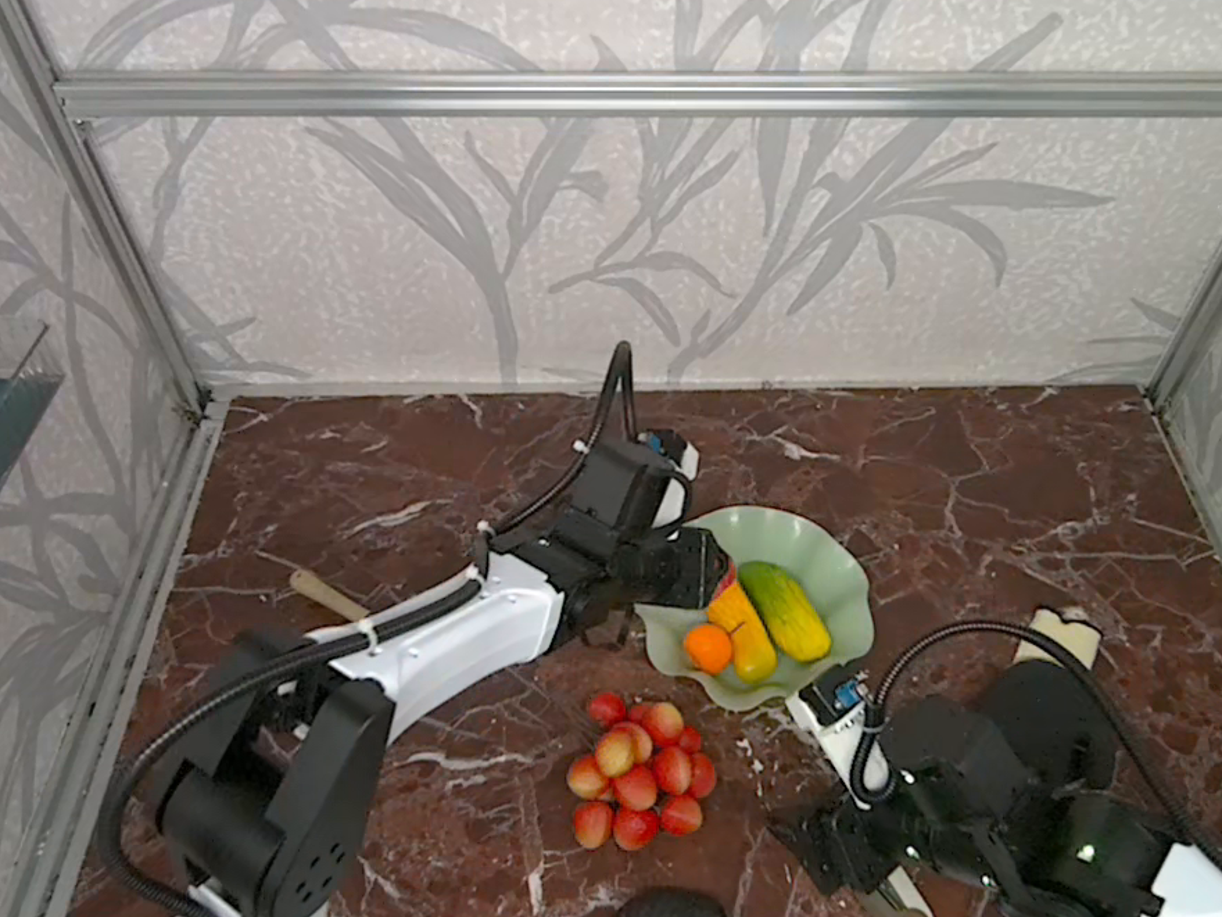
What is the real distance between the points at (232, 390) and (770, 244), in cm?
68.5
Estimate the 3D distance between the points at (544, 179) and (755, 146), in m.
0.219
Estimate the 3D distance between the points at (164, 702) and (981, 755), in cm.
75.6
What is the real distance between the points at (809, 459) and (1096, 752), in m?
0.424
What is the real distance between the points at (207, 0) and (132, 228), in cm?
27.0
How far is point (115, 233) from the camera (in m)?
1.057
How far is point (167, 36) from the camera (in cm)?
93.6
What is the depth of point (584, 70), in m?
0.966
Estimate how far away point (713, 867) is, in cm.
88.2
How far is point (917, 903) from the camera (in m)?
0.839
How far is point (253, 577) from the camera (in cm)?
106.8
